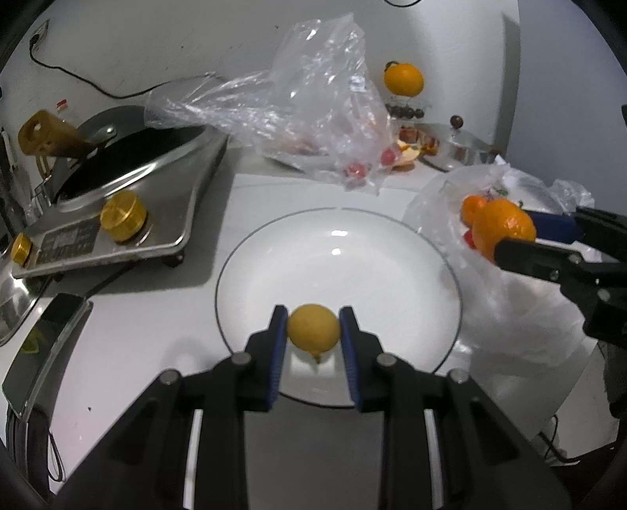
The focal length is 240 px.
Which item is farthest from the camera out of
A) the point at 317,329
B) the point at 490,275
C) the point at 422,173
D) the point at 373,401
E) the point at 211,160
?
the point at 422,173

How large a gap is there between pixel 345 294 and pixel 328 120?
239mm

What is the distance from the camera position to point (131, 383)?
127 mm

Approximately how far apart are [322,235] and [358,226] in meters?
0.035

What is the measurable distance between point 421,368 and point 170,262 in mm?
235

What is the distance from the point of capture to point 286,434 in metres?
0.116

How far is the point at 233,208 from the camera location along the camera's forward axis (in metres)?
0.297

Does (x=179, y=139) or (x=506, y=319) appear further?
(x=179, y=139)

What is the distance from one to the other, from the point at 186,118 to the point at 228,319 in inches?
12.09

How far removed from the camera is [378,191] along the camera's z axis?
32.3cm

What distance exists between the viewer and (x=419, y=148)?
0.405m

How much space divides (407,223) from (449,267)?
0.091 m

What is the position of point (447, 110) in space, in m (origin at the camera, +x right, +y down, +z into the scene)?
(0.433, -0.465, 0.589)

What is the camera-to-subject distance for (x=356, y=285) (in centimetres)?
19.2

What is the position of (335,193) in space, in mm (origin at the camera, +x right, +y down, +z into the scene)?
(30, -82, 317)

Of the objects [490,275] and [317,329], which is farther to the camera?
[490,275]

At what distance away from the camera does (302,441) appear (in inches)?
4.45

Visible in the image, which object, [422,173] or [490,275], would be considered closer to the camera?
[490,275]

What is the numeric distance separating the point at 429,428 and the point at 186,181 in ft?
0.877

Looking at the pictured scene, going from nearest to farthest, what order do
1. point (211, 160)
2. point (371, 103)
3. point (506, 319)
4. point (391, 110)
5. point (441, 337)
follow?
point (441, 337) → point (506, 319) → point (211, 160) → point (371, 103) → point (391, 110)

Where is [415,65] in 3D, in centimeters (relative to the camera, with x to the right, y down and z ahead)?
(29.2, -53.6, 47.9)

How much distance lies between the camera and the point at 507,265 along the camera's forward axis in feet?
0.325

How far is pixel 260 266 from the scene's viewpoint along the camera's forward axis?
19.6 centimetres
